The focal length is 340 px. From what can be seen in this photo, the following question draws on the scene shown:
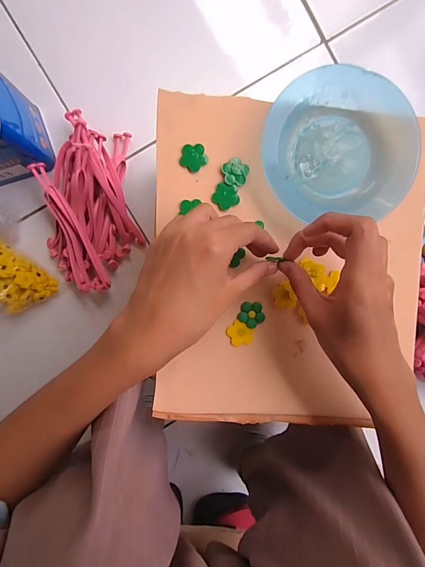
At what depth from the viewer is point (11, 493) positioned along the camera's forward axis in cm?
24.2

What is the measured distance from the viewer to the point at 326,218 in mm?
225

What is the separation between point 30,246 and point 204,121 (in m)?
0.372

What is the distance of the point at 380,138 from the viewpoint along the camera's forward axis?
293 millimetres

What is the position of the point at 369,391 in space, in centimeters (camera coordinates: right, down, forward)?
(10.8, 7.4, 23.5)

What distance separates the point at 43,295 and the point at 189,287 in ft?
1.218

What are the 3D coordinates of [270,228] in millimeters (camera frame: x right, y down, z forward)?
(51, -49, 303)

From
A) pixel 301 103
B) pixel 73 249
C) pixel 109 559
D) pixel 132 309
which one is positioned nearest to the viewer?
pixel 109 559

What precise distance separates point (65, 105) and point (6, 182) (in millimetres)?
146

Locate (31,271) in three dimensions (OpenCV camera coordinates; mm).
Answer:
(-261, -18, 491)

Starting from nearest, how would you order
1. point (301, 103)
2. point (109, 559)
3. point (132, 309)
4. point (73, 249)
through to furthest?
point (109, 559), point (132, 309), point (301, 103), point (73, 249)

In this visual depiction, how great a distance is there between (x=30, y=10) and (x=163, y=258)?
0.530m

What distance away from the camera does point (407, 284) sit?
1.023 ft

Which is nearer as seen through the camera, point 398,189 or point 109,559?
point 109,559

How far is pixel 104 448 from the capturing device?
22.3 centimetres

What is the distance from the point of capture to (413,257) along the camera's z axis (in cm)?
31.1

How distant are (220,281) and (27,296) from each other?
0.378m

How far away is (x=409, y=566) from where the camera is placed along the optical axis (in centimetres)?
22.2

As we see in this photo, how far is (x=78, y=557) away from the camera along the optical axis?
0.554 feet

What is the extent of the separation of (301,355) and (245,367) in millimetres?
53

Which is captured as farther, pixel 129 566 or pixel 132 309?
pixel 132 309

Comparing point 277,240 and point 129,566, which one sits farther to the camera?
point 277,240

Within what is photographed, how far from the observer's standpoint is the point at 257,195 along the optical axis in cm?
30.1
